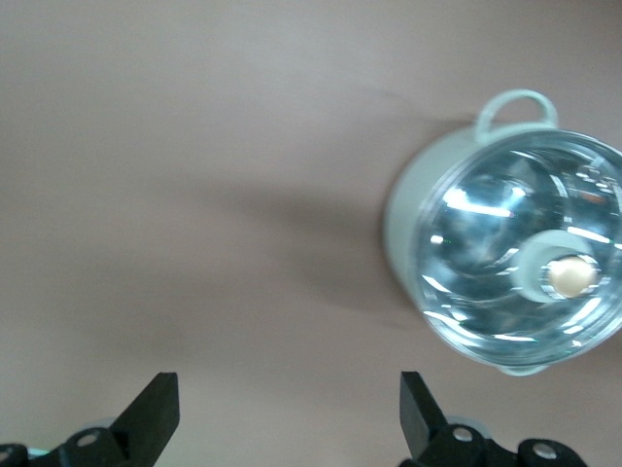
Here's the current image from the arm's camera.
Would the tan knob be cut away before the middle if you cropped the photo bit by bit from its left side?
no
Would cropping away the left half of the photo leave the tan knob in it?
yes
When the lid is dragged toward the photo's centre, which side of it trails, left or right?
right
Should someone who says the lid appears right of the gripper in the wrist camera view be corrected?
no
